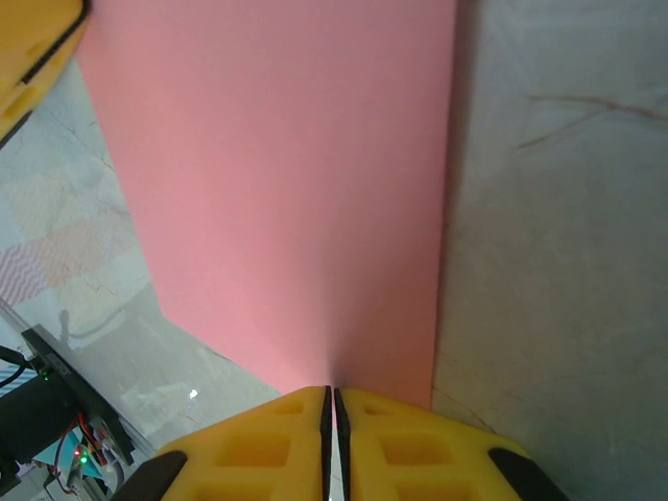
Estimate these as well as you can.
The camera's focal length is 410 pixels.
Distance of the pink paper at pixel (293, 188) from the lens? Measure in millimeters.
about 71 mm
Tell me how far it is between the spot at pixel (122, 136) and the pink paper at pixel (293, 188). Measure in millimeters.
about 59 mm
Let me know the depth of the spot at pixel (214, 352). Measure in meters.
about 0.130 m
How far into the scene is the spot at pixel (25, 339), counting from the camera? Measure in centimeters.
about 43.5 cm
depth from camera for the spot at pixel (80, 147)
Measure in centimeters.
about 12.3 cm
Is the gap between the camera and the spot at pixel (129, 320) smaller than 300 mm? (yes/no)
yes
